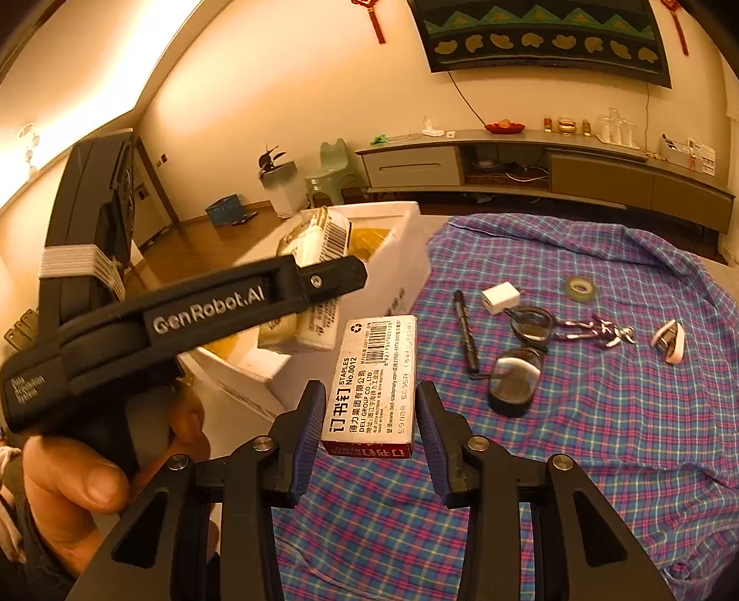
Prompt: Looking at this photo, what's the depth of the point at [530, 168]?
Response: 1379 millimetres.

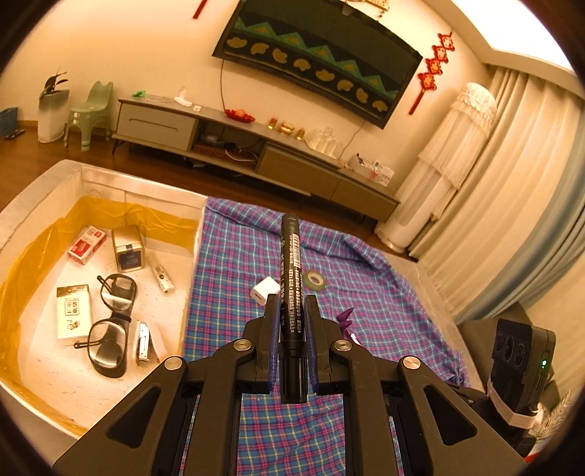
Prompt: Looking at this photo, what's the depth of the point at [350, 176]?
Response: 1573 millimetres.

